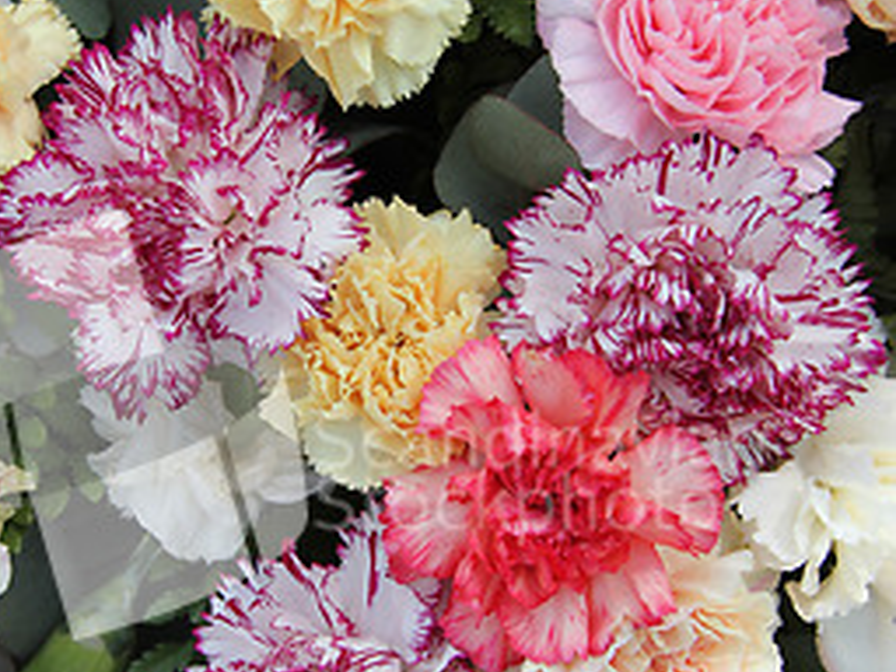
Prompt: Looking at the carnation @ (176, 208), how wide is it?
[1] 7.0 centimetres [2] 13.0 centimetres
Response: 1

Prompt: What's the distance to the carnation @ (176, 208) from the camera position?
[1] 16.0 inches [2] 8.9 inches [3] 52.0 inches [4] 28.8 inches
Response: 1

